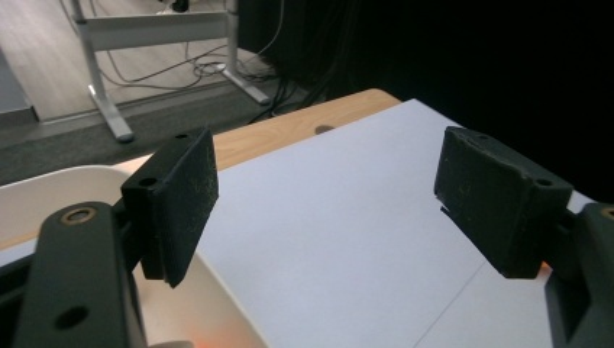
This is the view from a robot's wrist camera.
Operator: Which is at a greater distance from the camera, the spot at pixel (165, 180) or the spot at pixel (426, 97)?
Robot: The spot at pixel (426, 97)
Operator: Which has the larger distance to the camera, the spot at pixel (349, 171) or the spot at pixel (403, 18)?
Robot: The spot at pixel (403, 18)
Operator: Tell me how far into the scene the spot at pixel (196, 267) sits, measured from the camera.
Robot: ~6.7 inches
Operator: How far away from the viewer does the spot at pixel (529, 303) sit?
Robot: ~13.7 inches
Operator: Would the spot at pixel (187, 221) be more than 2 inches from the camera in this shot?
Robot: Yes
